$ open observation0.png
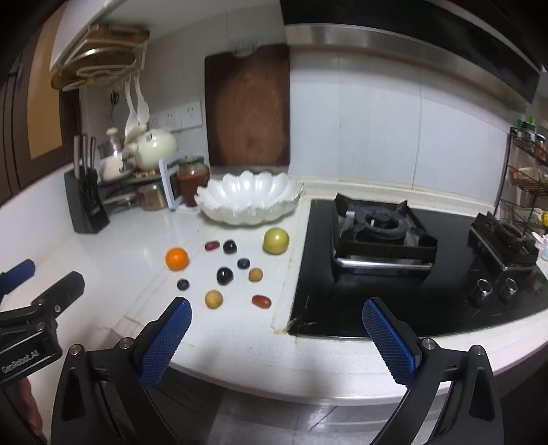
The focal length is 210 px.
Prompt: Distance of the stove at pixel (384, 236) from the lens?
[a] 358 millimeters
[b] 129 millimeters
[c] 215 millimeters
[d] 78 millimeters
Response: [a]

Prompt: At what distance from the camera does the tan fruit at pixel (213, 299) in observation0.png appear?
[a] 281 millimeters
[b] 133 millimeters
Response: [a]

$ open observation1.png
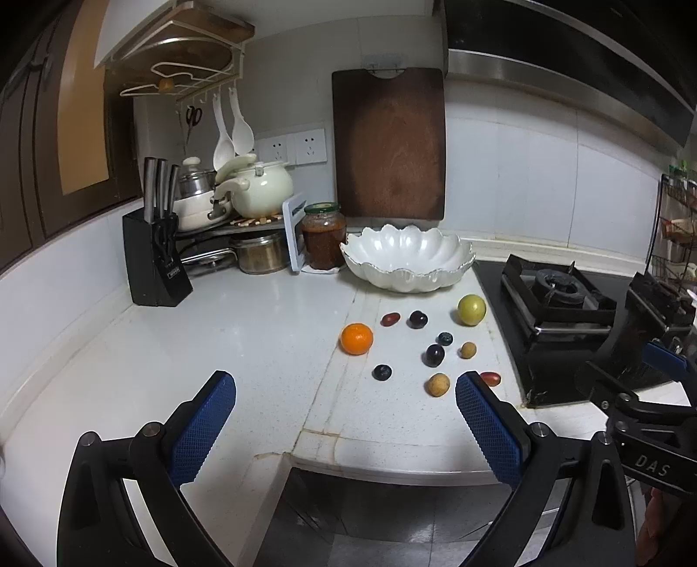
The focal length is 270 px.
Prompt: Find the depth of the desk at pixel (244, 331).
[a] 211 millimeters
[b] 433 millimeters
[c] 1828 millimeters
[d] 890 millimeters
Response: [b]

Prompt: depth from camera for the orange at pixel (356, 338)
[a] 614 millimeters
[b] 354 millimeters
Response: [b]

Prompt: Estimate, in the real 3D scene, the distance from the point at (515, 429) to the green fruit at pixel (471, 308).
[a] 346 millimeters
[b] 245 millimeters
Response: [a]

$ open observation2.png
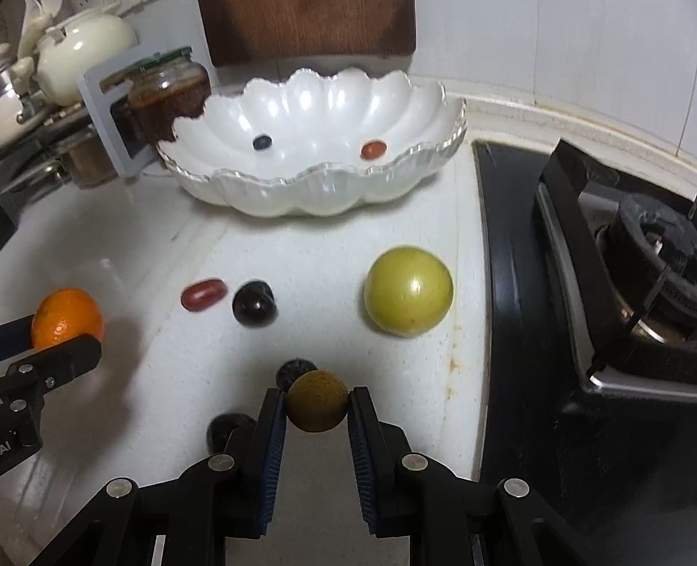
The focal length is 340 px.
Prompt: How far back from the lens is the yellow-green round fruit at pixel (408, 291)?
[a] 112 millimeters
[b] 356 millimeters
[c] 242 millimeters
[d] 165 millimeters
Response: [d]

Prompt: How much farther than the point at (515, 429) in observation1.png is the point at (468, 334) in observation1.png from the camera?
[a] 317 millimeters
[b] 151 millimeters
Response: [a]

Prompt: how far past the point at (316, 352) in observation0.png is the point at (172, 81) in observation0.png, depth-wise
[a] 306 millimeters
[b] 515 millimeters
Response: [a]

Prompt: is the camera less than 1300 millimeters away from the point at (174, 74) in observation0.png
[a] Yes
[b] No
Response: [a]

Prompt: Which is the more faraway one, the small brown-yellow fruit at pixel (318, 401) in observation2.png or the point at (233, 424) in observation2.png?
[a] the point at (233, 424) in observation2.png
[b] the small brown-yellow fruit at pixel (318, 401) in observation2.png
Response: [a]

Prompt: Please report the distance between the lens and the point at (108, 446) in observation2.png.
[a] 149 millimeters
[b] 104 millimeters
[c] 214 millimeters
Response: [a]

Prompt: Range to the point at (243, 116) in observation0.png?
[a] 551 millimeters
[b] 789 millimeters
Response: [a]

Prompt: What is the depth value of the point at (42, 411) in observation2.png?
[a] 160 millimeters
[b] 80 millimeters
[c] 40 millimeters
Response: [a]

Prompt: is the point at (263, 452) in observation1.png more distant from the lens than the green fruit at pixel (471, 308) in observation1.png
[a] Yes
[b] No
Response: [b]

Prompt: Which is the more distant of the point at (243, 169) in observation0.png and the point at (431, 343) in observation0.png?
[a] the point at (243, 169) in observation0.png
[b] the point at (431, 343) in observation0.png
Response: [a]

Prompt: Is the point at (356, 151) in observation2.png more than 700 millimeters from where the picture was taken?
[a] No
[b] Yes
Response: [a]

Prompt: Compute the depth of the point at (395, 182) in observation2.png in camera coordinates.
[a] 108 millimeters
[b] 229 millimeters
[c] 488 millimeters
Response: [b]

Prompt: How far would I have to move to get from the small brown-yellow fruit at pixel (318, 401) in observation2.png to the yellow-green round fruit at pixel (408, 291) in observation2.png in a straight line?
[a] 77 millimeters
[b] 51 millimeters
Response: [a]

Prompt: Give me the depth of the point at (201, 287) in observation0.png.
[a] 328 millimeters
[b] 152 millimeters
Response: [a]

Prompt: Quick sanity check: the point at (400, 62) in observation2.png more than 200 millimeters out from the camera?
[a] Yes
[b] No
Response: [a]

